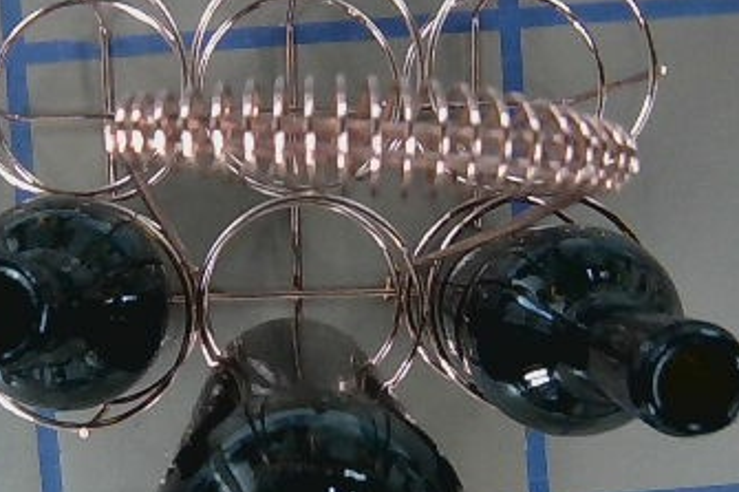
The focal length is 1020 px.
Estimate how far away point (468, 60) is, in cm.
48.8
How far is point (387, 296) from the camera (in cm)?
49.4
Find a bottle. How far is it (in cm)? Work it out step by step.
Location: (563, 321)
Opposite edges: (589, 431), (593, 229)
Size in the image = sqrt((593 - 589)^2 + (431 - 229)^2) = 202 px
True size: about 6.6 cm
Distance from the camera = focal length * true size / size in the image = 1020 * 6.6 / 202 = 33.3 cm
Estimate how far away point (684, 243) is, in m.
0.496
